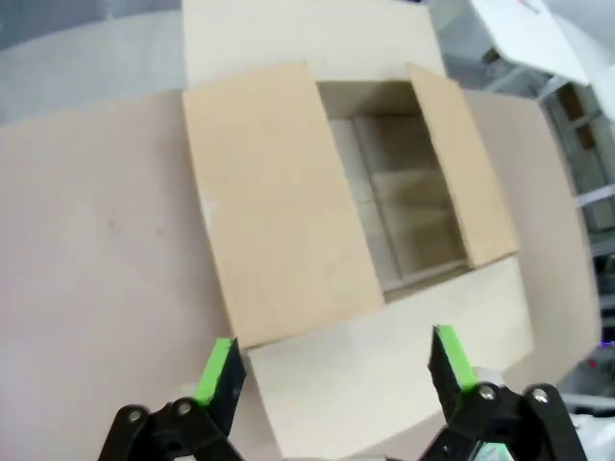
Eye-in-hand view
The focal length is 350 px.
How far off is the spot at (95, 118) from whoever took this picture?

367 mm

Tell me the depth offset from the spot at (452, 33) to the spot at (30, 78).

-471 mm

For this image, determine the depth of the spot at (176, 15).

1292 mm

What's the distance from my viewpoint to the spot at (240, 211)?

287 mm

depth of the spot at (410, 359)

323 mm

